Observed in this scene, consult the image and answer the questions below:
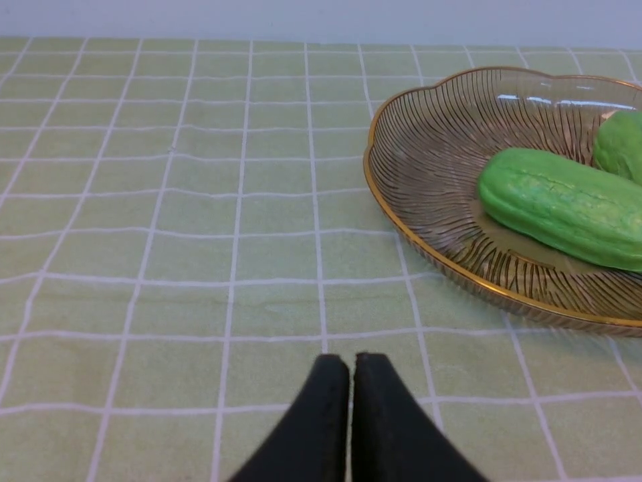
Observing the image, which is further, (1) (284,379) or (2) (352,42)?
(2) (352,42)

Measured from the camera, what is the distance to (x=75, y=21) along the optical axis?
0.545 metres

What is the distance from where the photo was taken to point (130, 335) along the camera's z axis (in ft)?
0.969

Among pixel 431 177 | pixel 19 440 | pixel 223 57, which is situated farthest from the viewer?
pixel 223 57

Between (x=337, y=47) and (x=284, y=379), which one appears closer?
(x=284, y=379)

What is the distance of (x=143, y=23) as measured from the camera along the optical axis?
55.0cm

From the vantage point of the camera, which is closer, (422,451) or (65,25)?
(422,451)

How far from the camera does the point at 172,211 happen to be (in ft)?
1.217

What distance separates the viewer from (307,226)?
0.367 meters

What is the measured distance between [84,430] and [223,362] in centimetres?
6.4

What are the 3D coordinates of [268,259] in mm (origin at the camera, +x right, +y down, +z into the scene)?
(-30, 10, 342)

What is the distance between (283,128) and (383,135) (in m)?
0.096

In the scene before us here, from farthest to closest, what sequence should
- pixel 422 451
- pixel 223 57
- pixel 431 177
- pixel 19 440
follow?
pixel 223 57 > pixel 431 177 > pixel 19 440 > pixel 422 451

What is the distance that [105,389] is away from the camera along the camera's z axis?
271mm

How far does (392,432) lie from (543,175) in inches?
11.42

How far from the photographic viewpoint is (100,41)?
0.546 metres

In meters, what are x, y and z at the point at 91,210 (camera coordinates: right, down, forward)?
(-0.136, -0.018, 0.366)

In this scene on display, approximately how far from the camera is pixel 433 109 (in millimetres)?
415

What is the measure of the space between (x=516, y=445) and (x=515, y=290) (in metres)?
0.096

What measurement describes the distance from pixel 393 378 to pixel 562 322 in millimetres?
203

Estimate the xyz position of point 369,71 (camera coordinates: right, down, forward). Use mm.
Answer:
(43, -149, 532)

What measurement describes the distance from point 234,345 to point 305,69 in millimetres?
308

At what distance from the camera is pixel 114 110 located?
45.7cm
